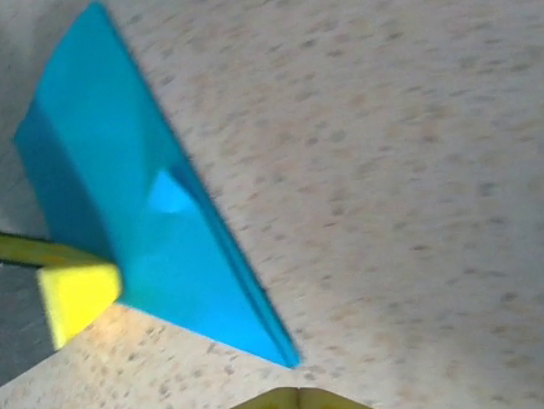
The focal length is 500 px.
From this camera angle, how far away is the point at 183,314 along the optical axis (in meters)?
0.206

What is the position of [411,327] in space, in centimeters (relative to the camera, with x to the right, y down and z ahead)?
(4.3, 3.8, 15.2)

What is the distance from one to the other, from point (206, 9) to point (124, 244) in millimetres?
107

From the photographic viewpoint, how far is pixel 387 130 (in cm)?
16.1

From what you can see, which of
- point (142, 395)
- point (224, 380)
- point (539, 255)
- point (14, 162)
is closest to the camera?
point (539, 255)

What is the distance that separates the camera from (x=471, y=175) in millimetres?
145

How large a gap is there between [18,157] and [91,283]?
0.382ft

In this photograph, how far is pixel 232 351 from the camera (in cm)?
19.2

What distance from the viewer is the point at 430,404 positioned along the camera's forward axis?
0.481ft

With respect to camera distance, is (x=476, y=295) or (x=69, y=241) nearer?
(x=476, y=295)

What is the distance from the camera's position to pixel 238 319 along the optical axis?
0.621 ft

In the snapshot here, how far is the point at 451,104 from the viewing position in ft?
0.491

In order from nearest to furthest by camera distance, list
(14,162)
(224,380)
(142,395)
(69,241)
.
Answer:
(224,380)
(142,395)
(69,241)
(14,162)

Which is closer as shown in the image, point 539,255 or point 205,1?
point 539,255

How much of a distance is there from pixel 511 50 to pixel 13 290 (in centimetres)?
18.9

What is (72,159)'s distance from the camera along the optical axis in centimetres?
25.5

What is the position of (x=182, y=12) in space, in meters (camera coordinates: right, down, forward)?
(-0.038, -0.082, 0.219)

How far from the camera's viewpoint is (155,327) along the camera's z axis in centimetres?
21.7

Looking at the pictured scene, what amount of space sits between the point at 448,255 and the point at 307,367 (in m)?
0.063

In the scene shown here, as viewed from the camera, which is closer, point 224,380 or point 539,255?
point 539,255

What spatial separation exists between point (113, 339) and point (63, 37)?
0.512 ft

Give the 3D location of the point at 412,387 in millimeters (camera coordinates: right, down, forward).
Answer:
(43, 57, 150)

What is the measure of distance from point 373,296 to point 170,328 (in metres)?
0.094
